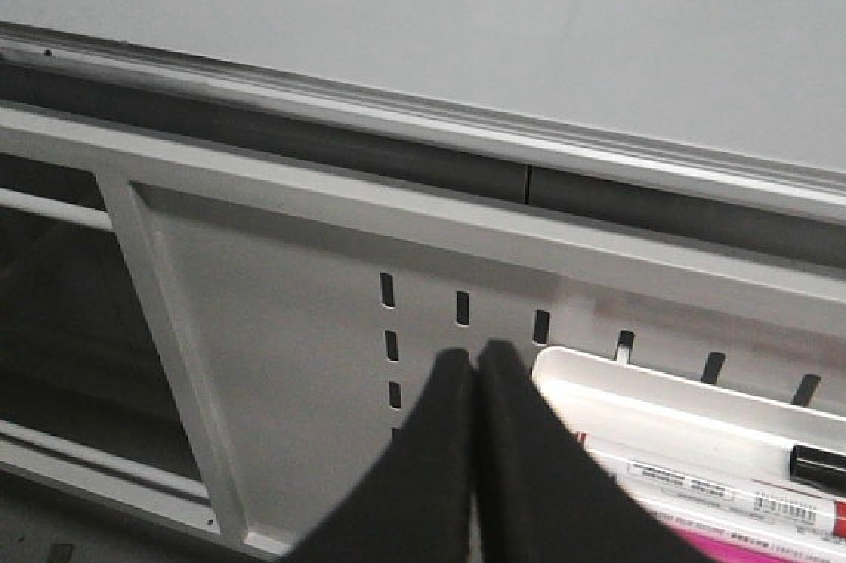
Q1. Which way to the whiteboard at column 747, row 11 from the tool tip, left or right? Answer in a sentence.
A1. Pretty sure it's right.

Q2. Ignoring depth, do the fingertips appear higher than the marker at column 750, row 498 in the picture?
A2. Yes.

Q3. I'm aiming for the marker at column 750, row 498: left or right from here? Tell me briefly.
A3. right

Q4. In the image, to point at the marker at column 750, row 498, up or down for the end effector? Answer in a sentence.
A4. Camera frame says down.

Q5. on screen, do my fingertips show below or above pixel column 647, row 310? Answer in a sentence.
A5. In the photo, the fingertips are below pixel column 647, row 310.

